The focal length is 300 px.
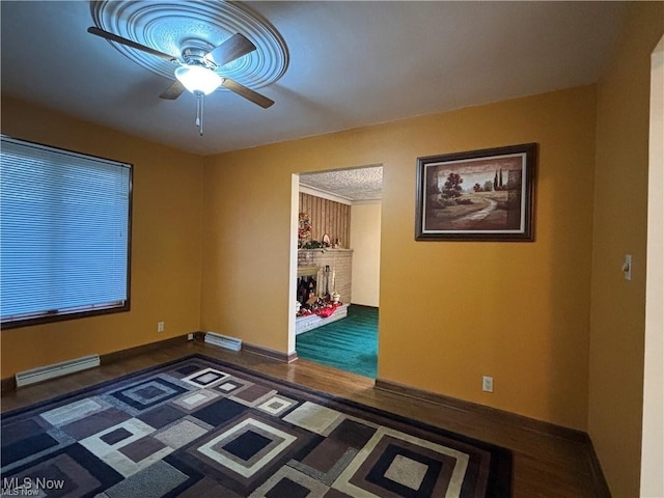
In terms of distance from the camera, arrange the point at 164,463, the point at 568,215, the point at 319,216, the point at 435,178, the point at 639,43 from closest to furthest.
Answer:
the point at 639,43, the point at 164,463, the point at 568,215, the point at 435,178, the point at 319,216

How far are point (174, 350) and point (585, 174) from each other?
14.8ft

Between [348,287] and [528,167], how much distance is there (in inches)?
209

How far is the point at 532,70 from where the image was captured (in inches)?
80.0

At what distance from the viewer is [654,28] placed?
4.17 feet

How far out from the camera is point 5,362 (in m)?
2.68

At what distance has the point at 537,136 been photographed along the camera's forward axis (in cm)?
234

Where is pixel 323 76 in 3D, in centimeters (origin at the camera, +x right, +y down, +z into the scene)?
(-6, -123, 218)

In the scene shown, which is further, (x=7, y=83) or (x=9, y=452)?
(x=7, y=83)

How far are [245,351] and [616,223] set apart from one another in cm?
374

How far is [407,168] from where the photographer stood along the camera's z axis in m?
2.86

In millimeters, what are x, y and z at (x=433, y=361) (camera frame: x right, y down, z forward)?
(901, 1003, 2715)

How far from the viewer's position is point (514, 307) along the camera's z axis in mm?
2410

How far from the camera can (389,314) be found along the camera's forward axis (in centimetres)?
294

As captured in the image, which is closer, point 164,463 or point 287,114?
point 164,463

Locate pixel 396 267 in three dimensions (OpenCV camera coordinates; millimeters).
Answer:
(619, 173, 2908)

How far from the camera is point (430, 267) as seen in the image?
274cm

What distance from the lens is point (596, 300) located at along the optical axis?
2037 millimetres

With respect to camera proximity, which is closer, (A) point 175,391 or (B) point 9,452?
(B) point 9,452

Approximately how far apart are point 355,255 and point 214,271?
388 centimetres

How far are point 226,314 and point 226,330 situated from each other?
0.21 metres

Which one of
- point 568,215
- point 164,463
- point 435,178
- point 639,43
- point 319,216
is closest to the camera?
point 639,43

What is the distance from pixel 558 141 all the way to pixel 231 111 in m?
2.71
